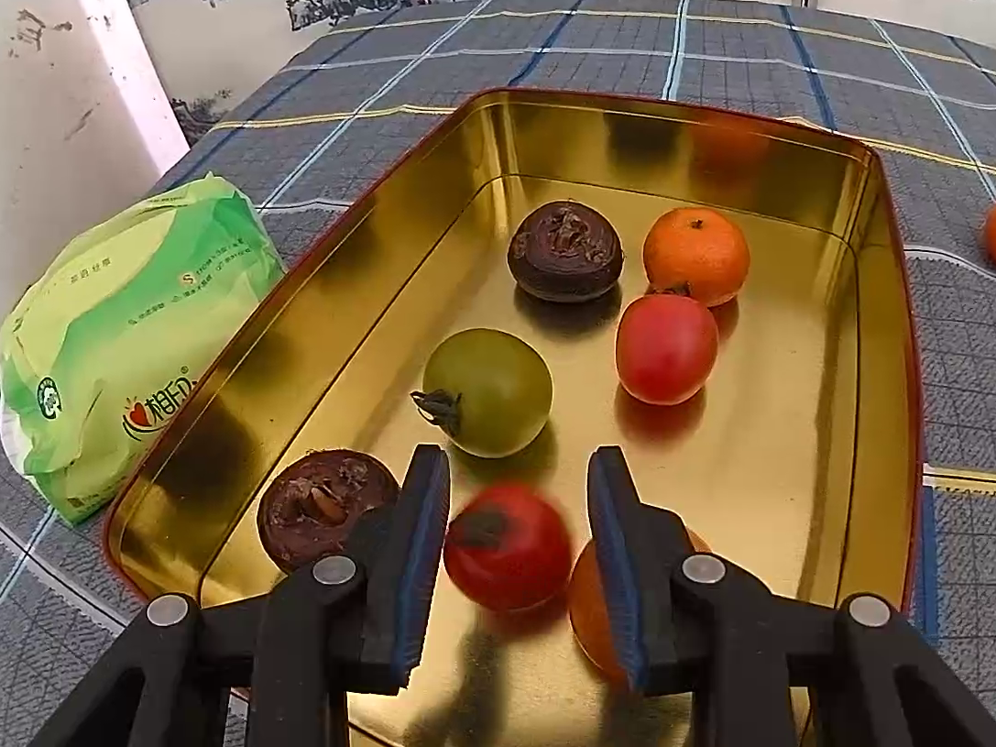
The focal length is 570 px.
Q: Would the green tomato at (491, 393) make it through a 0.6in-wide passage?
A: No
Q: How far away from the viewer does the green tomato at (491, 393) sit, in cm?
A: Around 14.9cm
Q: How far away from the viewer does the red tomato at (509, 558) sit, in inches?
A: Around 4.5in
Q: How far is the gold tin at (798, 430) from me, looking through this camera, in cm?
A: Around 16.1cm
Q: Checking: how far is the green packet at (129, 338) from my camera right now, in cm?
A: Around 15.3cm
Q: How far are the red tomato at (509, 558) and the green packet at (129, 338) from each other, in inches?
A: Around 5.5in
